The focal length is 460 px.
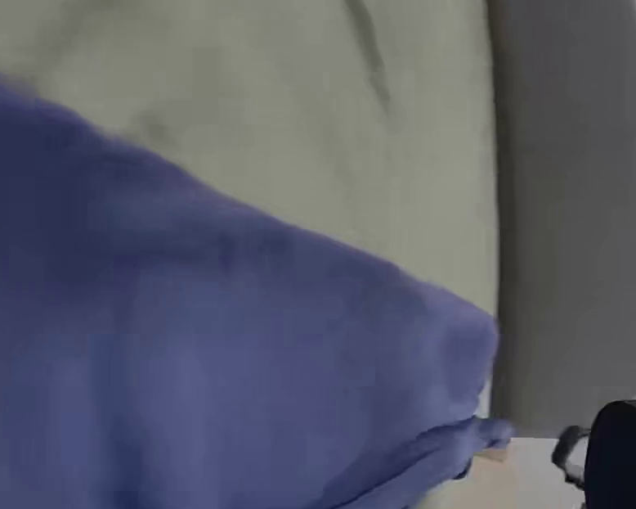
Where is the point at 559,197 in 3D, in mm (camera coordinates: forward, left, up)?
(1073, -611, 127)

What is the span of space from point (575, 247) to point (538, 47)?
596 mm

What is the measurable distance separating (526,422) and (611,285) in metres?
0.386

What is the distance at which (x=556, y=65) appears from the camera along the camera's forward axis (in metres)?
1.132

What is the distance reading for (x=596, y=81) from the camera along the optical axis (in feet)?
3.528

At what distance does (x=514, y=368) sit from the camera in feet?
3.420

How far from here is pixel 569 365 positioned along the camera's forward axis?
99.5 cm

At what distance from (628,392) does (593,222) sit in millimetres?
428

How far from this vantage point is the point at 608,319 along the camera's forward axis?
97.7cm

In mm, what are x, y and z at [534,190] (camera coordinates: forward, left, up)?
(1102, -553, 151)

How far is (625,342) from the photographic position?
3.118 ft

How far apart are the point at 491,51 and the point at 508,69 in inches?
3.22

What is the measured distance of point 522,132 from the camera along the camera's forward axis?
114.2 centimetres

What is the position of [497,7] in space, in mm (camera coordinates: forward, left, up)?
(1239, -567, 752)

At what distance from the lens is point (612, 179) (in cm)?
102.3

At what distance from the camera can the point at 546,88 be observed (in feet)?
3.722
